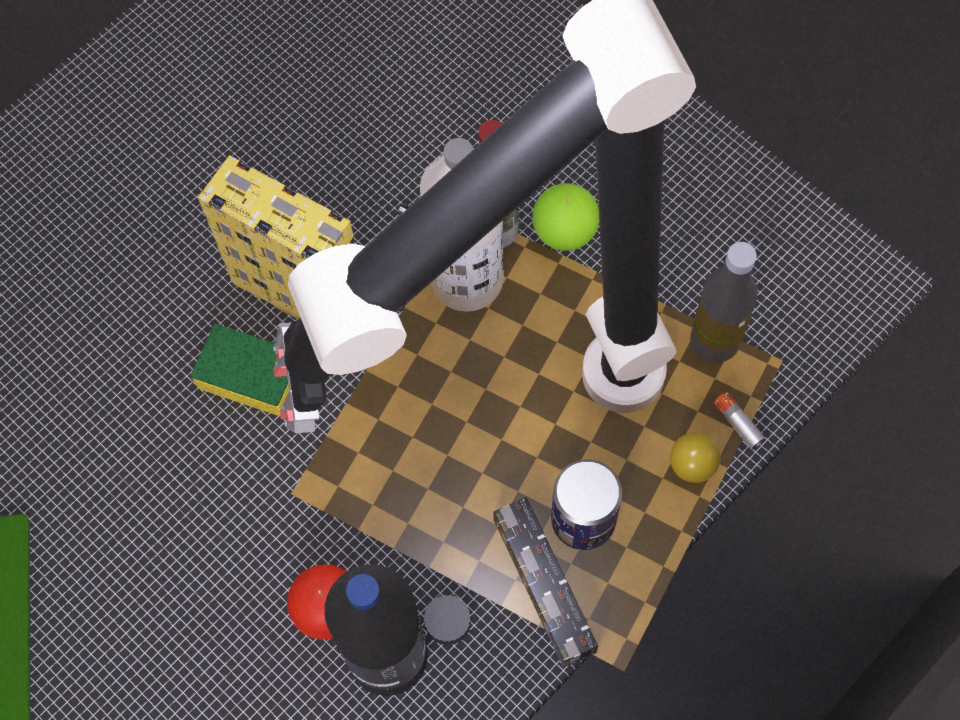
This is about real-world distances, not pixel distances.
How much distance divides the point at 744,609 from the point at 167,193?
1179 mm

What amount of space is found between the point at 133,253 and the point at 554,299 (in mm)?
518

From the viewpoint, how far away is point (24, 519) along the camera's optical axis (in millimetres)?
1770

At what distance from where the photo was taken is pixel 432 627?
170.3 cm

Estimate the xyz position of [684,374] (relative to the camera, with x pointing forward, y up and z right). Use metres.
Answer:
(1.831, -0.017, 0.241)

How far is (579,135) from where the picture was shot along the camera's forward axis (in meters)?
1.174

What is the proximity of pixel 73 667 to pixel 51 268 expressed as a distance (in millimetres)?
492

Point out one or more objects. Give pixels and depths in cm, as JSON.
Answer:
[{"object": "bottle", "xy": [725, 306], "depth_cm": 169.8}]

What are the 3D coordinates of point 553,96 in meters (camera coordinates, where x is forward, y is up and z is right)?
(1.170, 0.198, 0.055)

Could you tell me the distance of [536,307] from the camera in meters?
1.866

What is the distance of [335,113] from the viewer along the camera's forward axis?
6.473 ft

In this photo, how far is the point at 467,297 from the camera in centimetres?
182.8

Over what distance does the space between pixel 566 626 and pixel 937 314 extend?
129.6 centimetres

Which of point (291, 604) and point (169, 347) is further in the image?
point (169, 347)

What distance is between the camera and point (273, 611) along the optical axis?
1737 mm

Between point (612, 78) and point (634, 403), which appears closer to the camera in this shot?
point (612, 78)

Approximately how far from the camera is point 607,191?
1.337m

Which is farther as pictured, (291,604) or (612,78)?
(291,604)
